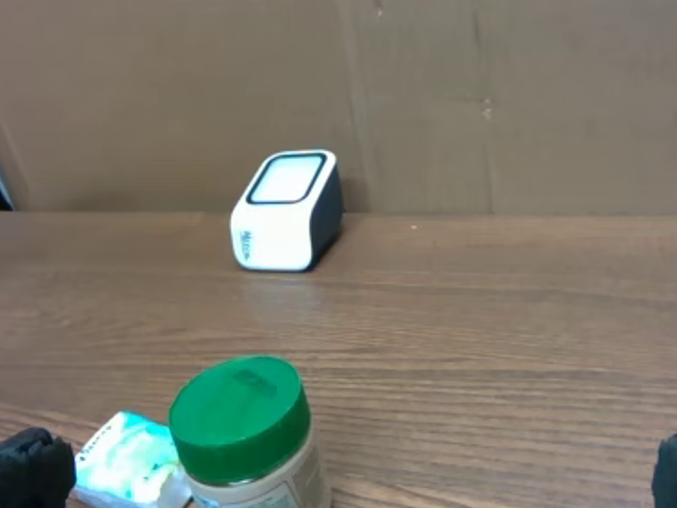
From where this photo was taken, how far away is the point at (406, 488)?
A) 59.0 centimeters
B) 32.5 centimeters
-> B
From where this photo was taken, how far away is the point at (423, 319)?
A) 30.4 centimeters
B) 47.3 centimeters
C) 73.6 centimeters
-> B
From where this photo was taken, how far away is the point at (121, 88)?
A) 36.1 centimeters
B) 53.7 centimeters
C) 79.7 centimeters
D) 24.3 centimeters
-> C
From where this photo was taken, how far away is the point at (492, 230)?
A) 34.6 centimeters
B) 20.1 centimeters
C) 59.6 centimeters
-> C
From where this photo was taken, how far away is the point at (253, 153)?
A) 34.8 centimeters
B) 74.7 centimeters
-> B
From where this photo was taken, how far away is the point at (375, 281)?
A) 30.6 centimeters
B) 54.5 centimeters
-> B
